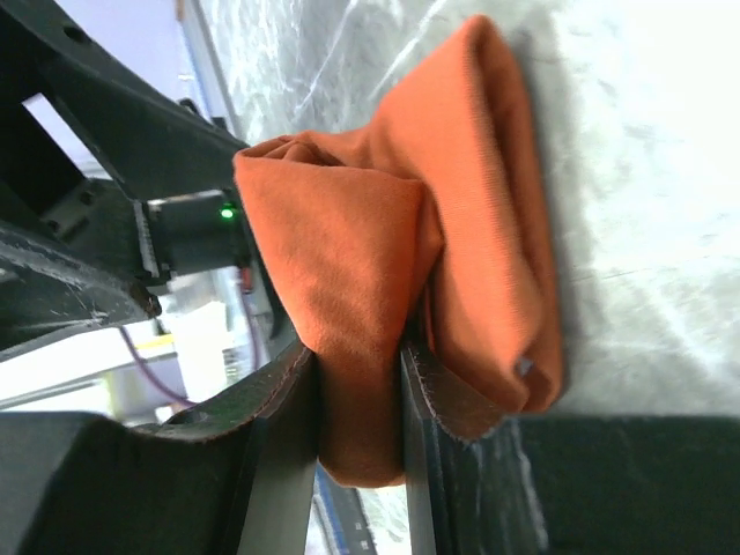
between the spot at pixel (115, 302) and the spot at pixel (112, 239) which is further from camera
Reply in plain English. Looks like the spot at pixel (112, 239).
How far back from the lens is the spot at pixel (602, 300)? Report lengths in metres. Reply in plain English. The spot at pixel (602, 300) sits about 0.084 m away.
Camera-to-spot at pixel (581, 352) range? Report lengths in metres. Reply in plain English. About 0.091 m.
